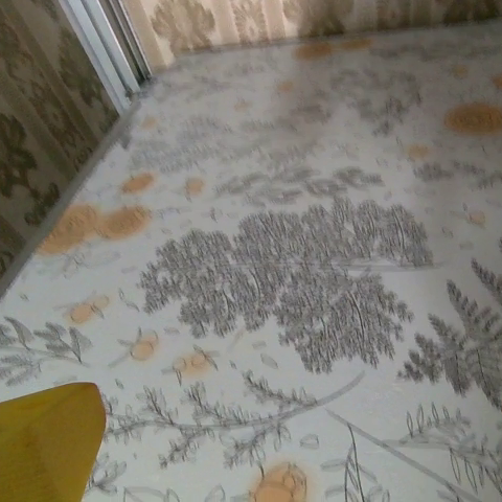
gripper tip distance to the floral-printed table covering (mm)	115
